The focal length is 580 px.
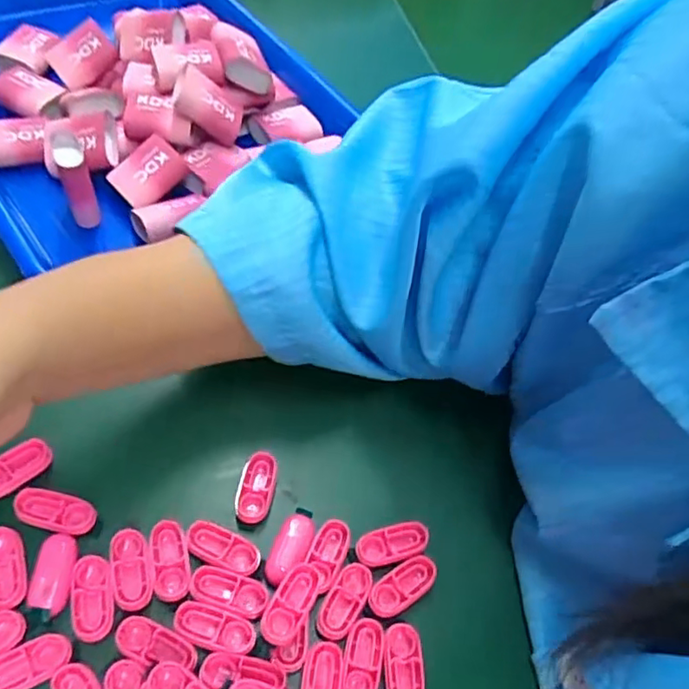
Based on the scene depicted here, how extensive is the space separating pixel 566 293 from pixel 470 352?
0.226ft

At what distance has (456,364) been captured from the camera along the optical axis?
0.286m

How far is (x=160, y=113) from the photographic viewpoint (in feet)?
1.262

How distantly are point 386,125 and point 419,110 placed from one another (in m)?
0.017

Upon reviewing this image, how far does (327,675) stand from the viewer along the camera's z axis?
8.58 inches

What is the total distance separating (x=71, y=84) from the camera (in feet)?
1.377

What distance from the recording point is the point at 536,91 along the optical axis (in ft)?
0.757

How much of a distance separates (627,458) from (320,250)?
0.512 ft

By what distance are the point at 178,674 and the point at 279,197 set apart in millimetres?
207

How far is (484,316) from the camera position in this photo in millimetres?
264

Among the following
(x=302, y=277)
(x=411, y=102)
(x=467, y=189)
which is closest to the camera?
(x=467, y=189)

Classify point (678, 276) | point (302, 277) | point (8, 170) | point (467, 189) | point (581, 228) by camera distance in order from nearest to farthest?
point (678, 276) → point (581, 228) → point (467, 189) → point (302, 277) → point (8, 170)

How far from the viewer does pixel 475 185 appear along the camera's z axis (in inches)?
9.07

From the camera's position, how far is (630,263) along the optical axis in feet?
0.675

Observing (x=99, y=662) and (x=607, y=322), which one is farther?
(x=99, y=662)

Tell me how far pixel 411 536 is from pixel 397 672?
2.36 inches

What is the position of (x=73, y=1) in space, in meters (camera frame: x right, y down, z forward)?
(-0.218, -0.267, 0.500)

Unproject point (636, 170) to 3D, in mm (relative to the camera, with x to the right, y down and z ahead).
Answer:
(89, -51, 192)

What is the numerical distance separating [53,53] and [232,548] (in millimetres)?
368

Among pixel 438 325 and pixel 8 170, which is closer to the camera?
pixel 438 325

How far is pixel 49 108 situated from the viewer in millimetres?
405

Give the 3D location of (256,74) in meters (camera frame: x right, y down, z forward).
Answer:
(-0.058, -0.171, 0.404)
